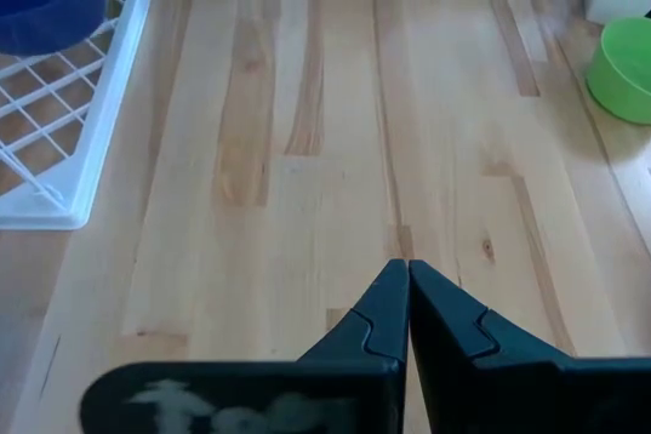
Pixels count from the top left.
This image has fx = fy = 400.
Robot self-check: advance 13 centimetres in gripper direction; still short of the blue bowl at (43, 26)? yes
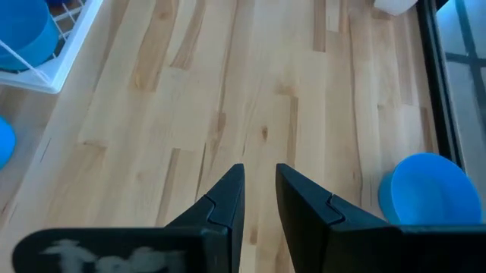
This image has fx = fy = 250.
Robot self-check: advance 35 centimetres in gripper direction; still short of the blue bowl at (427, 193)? no
